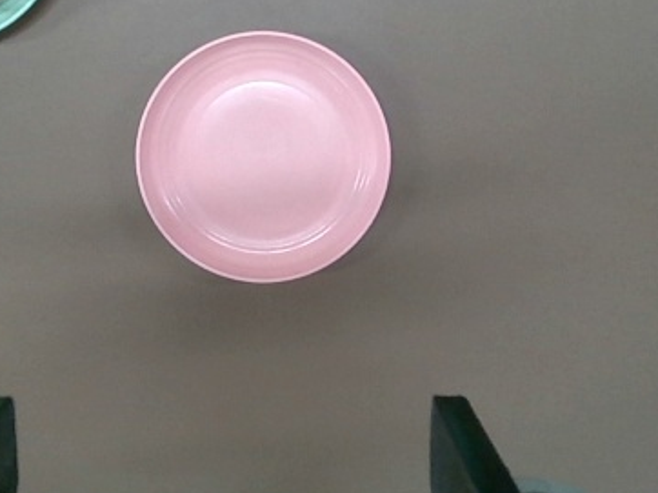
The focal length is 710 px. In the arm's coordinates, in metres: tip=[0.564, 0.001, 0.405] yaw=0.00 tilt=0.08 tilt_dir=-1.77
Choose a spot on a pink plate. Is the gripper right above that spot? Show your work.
Pink plate: at (260, 155)
Spot straight below the gripper: (264, 139)
Offset right in the picture ≈ -0.003 m
Offset up in the picture ≈ -0.012 m
Picture right, in the arm's axes = (cos(yaw), sin(yaw)) = (cos(0.00), sin(0.00)) = (1.000, 0.000)
Picture up, in the arm's axes = (-sin(yaw), cos(yaw)) = (0.000, 1.000)
Move = offset right × picture right + offset up × picture up = -0.003 × (1.000, 0.000) + (-0.012) × (0.000, 1.000) = (-0.003, -0.012) m
Goal = tip + move = (0.564, 0.001) + (-0.003, -0.012) = (0.561, -0.011) m
Length of the move = √((-0.003)² + (-0.012)²) = 0.012 m
Lined up (within 0.02 m)? 0.012 < 0.02, so yes
